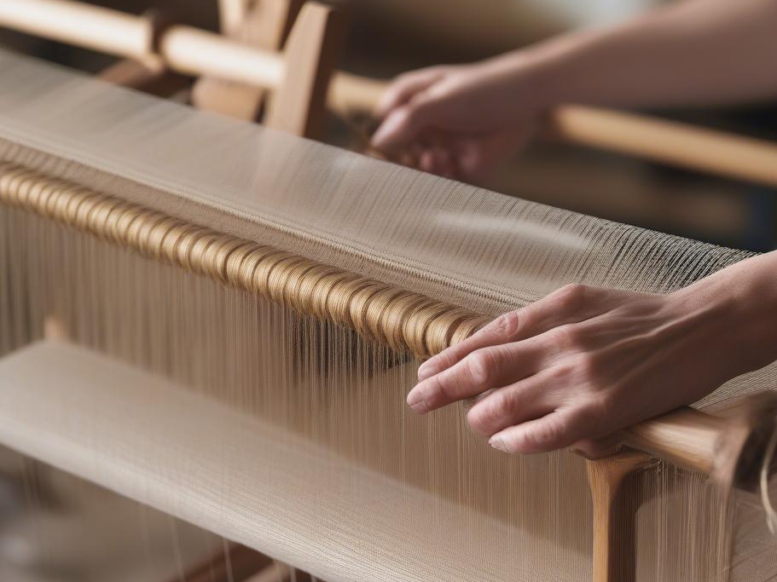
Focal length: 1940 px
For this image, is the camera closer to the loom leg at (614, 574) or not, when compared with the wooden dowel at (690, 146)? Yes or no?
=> Yes.
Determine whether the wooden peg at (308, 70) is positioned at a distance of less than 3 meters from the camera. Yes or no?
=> Yes.
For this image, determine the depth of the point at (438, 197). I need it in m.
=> 1.10 meters.
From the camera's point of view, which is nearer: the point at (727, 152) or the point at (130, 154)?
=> The point at (130, 154).
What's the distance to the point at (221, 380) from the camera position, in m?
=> 1.22 meters.
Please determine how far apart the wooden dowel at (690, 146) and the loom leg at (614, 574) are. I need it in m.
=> 0.71 meters.
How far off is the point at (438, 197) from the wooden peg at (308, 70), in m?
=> 0.35 meters.
